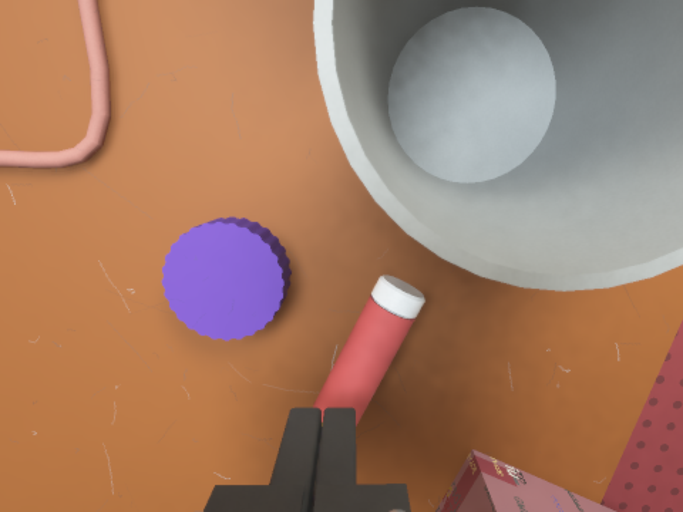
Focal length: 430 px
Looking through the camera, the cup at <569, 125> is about 13 cm away.
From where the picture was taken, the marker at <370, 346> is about 15 cm away.
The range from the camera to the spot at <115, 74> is 15 cm.
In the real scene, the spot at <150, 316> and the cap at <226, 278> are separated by 4 cm, point to point.
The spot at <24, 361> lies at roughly 18 cm from the camera.
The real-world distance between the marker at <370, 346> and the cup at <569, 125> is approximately 10 cm.
